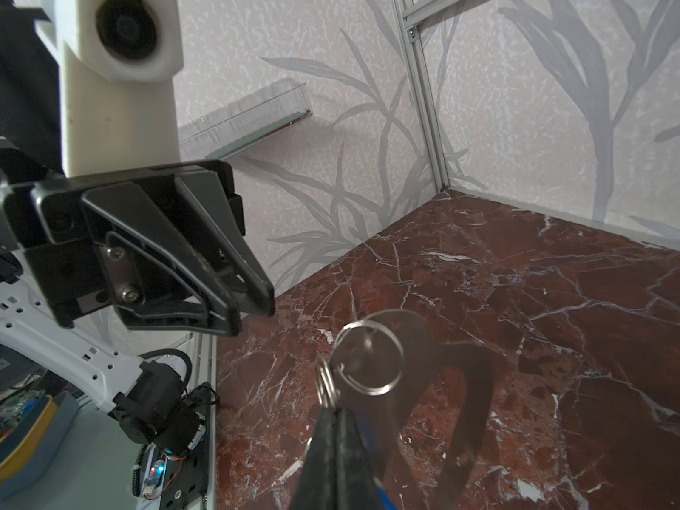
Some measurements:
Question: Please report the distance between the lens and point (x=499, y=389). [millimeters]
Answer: 357 mm

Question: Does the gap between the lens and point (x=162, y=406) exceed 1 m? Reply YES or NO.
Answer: NO

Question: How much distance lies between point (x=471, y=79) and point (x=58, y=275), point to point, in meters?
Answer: 0.73 m

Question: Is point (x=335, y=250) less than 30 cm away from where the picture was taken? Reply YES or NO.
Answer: NO

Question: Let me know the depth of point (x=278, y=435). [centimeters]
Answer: 42 cm

